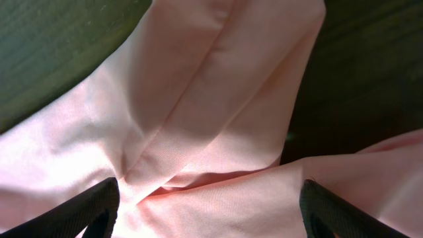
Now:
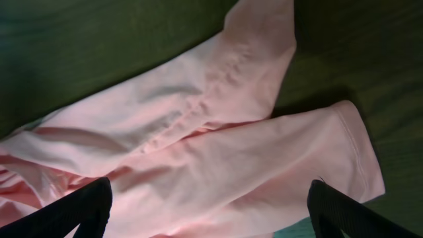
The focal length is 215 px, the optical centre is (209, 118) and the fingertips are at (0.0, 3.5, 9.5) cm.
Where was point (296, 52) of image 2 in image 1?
[325, 23]
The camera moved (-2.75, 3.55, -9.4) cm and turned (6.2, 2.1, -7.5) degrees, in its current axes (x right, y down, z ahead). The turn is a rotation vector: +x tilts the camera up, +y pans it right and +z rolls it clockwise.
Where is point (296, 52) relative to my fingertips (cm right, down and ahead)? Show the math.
Match in image 1: (325, 23)
Lens distortion: small
With the camera's turn undone = (325, 23) rotated by (-6.2, -2.1, 7.5) degrees = (320, 65)
Disparity in x = 320 − 296 = 24 px
Pixels from centre = 320 − 209 = 111 px
Depth = (focal length × move right − pixels from centre × move ahead) / disparity = (215 × (-2.75) − 111 × (-9.4)) / 24 = (-591.25 − (-1043.4)) / 24 = 452.15 / 24 = 18.8 cm
Right of the camera = (x − centre x) × depth / focal length = (296 − 209) × 18.8 / 215 = 7.6 cm
Down from the camera = (y − centre y) × depth / focal length = (52 − 118) × 18.8 / 215 = -5.8 cm
Offset = (right, down, depth) − fingertips = (7.6, -5.8, 18.8) − (0.0, 3.5, 9.5) = (7.6, -9.3, 9.3) cm
Would the fingertips close on that exact spot? no
